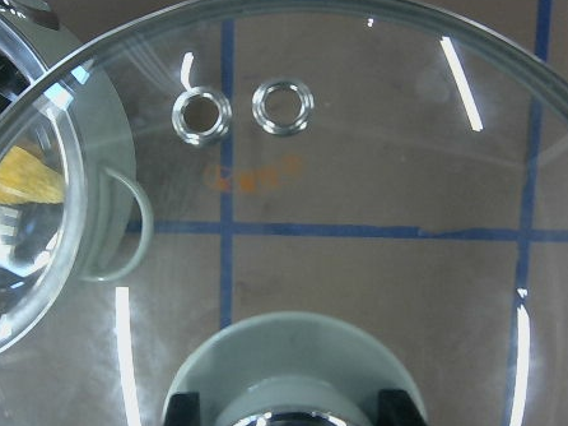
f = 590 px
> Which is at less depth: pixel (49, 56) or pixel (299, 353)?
pixel (299, 353)
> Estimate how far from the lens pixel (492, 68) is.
roughly 17.7 cm
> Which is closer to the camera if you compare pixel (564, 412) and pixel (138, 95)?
pixel (138, 95)
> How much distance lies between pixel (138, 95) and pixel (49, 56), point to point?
roughly 18.1 cm
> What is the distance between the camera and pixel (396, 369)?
roughly 15.0 cm
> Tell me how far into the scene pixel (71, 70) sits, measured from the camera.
roughly 17.9 cm
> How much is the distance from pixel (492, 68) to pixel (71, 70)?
roughly 12.7 cm
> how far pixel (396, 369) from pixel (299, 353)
roughly 2.5 cm
